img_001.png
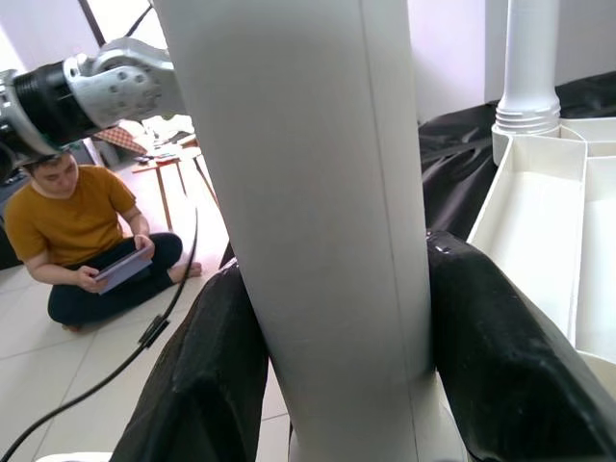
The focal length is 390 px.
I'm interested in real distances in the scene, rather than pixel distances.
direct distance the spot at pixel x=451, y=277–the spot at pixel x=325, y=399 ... 35 mm
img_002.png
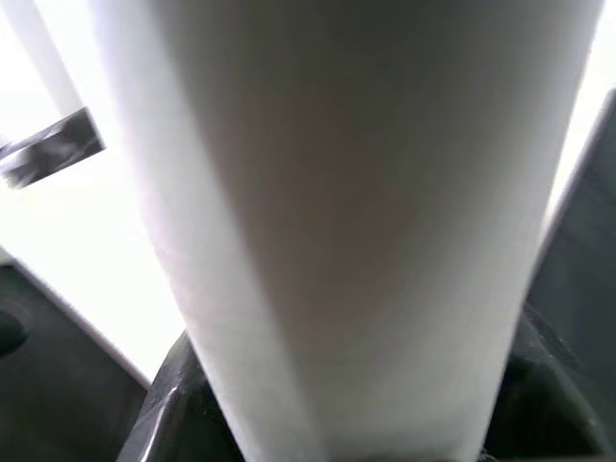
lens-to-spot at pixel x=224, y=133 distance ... 40 mm
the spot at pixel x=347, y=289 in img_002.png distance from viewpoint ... 47 mm
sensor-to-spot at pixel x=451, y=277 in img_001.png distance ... 68 mm
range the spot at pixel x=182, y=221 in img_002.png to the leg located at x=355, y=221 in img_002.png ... 21 mm
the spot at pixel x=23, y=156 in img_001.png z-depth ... 292 mm
